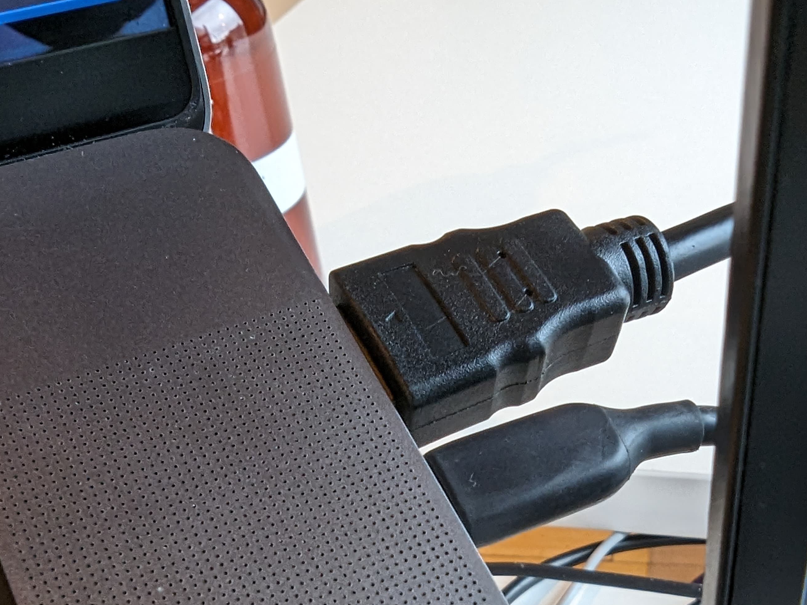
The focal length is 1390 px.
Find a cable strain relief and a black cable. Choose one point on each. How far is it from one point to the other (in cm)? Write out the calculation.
Cable strain relief: pixel (635, 261), depth ~ 17.2 cm
Black cable: pixel (512, 306), depth ~ 16.2 cm
Offset in the image plane ~ 1.7 cm
Depth offset = 17.2 - 16.2 = 1.0 cm
Total distance = sqrt(offset in the image plane**2 + depth offset**2) = sqrt(1.7**2 + 1.0**2) = 2.0 cm
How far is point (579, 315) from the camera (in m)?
0.163
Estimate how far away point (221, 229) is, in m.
0.156
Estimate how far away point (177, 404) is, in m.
0.141
